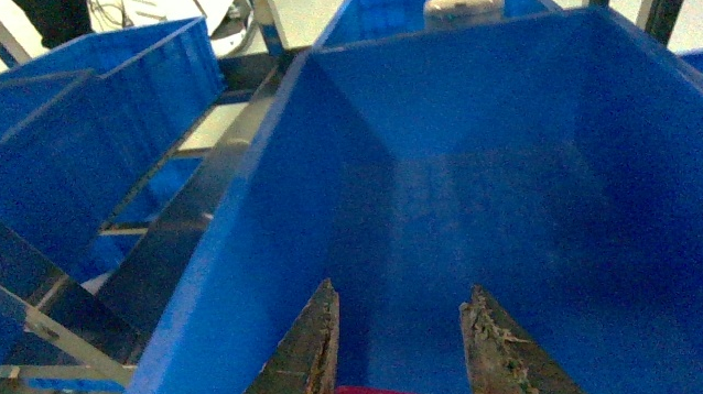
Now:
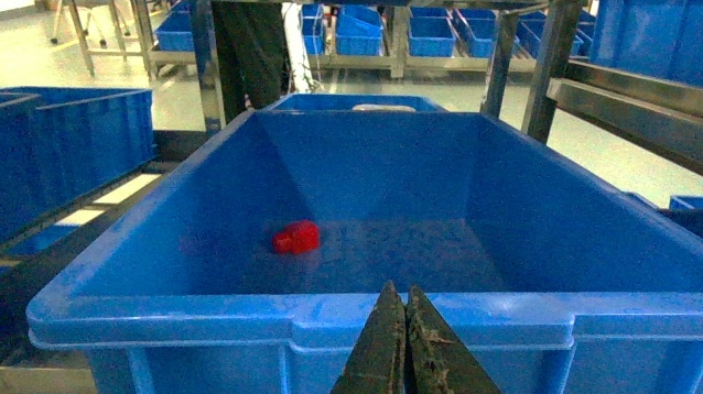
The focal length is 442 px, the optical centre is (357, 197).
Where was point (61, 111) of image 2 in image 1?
[120, 75]
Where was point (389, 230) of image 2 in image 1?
[481, 167]
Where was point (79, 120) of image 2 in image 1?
[141, 77]
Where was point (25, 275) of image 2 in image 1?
[126, 275]
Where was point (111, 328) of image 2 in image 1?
out of view
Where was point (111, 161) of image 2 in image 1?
[183, 107]
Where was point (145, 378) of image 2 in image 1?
out of view
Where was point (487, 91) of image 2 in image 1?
out of view
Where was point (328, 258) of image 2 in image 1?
[415, 213]
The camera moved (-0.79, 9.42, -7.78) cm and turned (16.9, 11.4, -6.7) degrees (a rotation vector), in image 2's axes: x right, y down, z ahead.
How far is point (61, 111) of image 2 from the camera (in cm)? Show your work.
Match in image 1: (120, 75)
Lens distortion: small
Without the rotation = (120, 75) rotated by (-16.9, -11.4, 6.7) degrees = (18, 167)
Disparity in y = 167 − 111 = 56 px
Pixels from centre = 167 − 197 = -30 px
Depth = (focal length × move down − pixels from centre × move ahead) ÷ disparity = (442 × 9.42 − (-30) × (-7.78)) ÷ 56 = (4163.64 − 233.4) ÷ 56 = 3930.24 ÷ 56 = 70.2 cm
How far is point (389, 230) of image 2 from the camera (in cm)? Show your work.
Match in image 1: (481, 167)
Lens distortion: small
Without the rotation = (481, 167) rotated by (-16.9, -11.4, 6.7) degrees = (387, 308)
Disparity in y = 308 − 230 = 78 px
Pixels from centre = 308 − 197 = 111 px
Depth = (focal length × move down − pixels from centre × move ahead) ÷ disparity = (442 × 9.42 − 111 × (-7.78)) ÷ 78 = (4163.64 − (-863.58)) ÷ 78 = 5027.22 ÷ 78 = 64.5 cm
